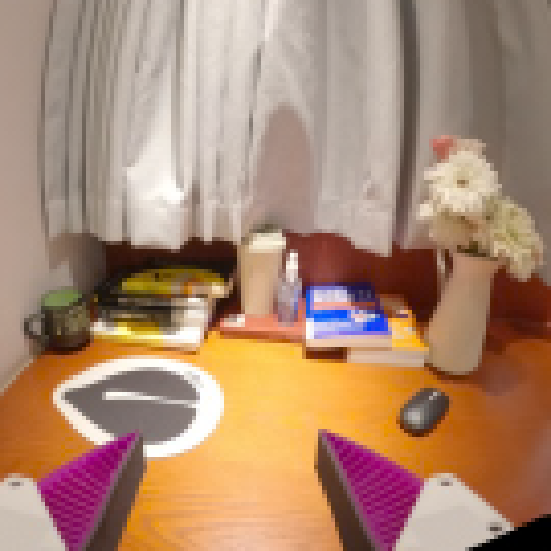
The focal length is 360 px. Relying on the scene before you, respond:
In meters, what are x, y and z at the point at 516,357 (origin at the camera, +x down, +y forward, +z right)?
(0.162, 0.623, 0.531)

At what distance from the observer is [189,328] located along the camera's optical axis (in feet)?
2.041

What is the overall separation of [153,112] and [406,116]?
0.442 metres

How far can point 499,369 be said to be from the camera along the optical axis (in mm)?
588

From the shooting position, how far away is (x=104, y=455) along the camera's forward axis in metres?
0.113

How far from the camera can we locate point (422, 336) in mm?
622

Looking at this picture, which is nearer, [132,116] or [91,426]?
[91,426]

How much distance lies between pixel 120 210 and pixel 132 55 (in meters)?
0.256

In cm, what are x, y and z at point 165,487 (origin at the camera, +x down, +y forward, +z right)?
(24.5, 34.5, -12.0)

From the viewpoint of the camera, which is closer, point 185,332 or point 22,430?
point 22,430

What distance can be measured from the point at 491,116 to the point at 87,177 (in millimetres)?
823

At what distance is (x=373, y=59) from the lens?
0.494 m

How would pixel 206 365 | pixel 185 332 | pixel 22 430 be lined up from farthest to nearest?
pixel 185 332 > pixel 206 365 > pixel 22 430

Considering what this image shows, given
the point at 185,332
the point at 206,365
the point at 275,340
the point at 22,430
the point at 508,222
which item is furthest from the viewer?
the point at 275,340

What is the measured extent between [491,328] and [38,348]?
3.211 ft

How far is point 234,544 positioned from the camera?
28.7 centimetres

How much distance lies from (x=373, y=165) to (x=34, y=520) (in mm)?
582

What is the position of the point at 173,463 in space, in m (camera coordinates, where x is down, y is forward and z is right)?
(0.230, 0.381, -0.119)

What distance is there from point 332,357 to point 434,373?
19.3 centimetres

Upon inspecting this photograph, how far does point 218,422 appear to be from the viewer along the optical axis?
455 mm

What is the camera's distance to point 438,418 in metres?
0.455

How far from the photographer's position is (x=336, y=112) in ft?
2.076

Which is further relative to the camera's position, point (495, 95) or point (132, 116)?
point (495, 95)
